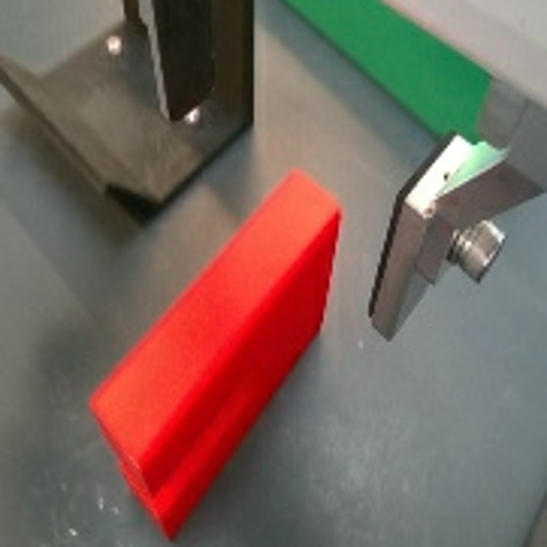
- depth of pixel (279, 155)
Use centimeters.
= 28.2
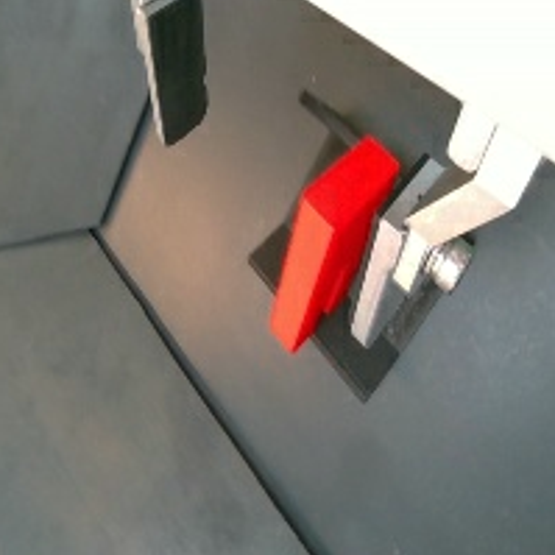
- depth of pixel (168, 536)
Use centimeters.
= 35.7
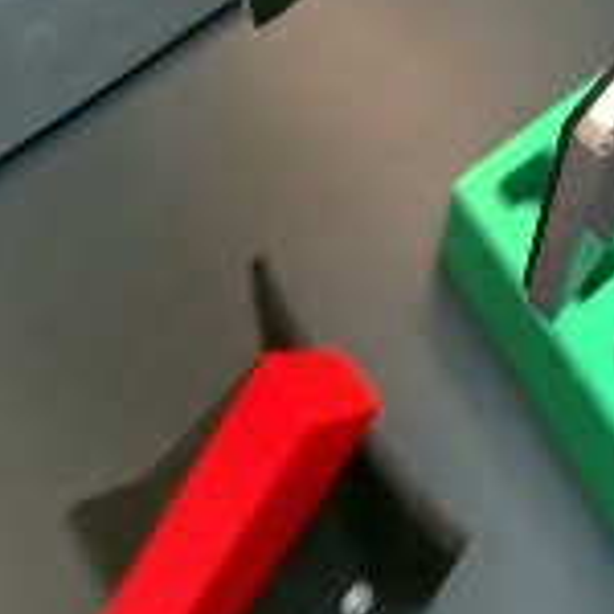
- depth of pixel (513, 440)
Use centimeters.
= 31.7
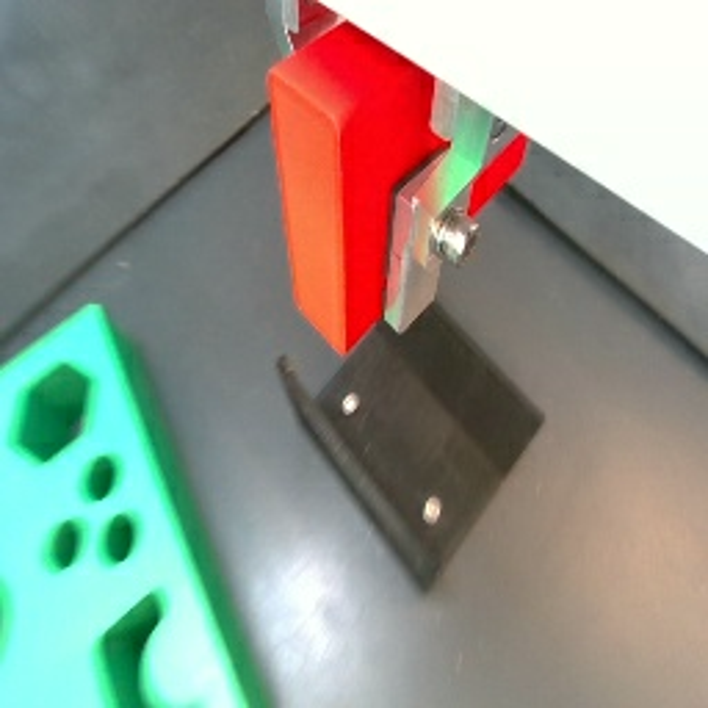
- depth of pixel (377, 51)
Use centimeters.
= 10.3
